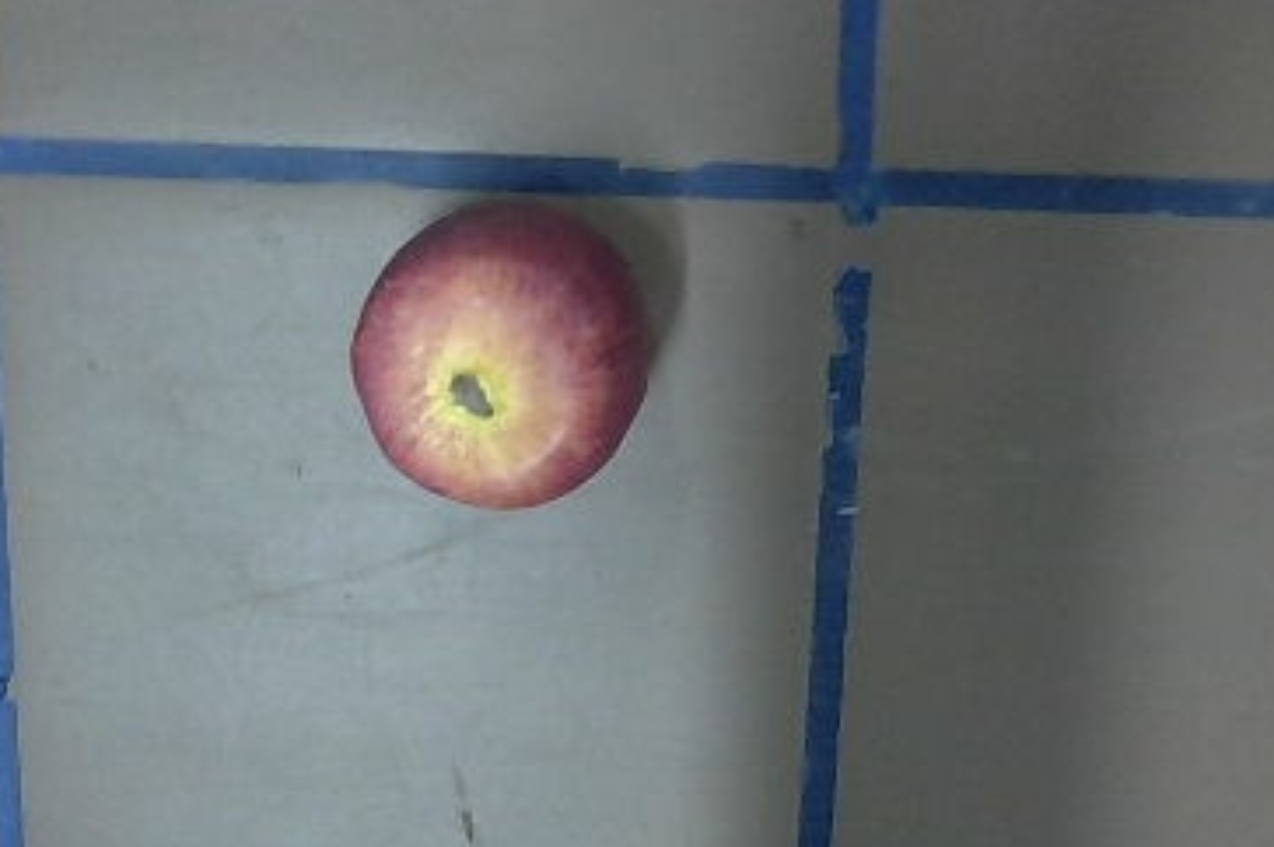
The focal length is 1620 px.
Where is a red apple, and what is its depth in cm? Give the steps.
Location: (502, 344)
Endpoints: (434, 491), (572, 215)
Size in pixels = sqrt((572 - 434)^2 + (491 - 215)^2) = 309 px
Real size ≈ 7.7 cm
Depth = focal length * real size / size in pixels = 1620 * 7.7 / 309 = 40.4 cm
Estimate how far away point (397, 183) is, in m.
0.438
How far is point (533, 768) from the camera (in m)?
0.479
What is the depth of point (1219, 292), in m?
0.437
